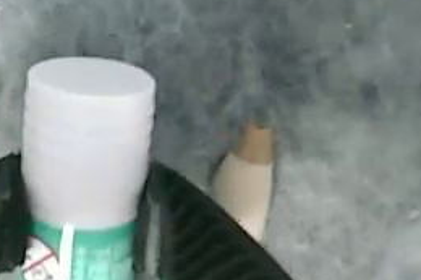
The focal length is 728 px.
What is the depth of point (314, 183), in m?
0.129
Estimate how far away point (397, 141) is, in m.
0.125
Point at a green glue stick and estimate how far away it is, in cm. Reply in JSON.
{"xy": [89, 116], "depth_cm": 10.8}
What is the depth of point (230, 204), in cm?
13.0
